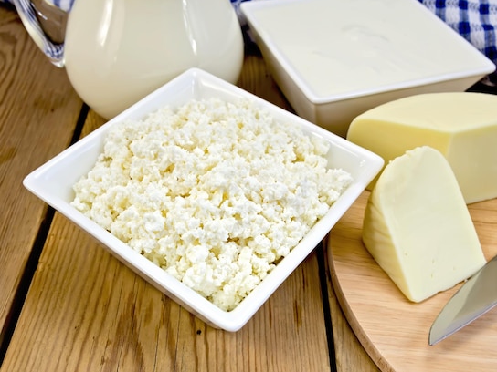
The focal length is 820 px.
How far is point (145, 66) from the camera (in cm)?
46.5
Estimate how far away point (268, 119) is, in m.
0.444
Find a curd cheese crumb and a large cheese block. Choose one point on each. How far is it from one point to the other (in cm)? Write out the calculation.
Curd cheese crumb: at (211, 191), depth ≈ 39.7 cm
Large cheese block: at (470, 138), depth ≈ 44.4 cm
Offset in the image plane ≈ 13.9 cm
Depth offset = 44.4 - 39.7 = 4.7 cm
Straight-line distance = √(offset in the image plane² + depth offset²) = √(13.9² + 4.7²) = 14.7 cm
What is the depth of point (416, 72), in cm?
49.2
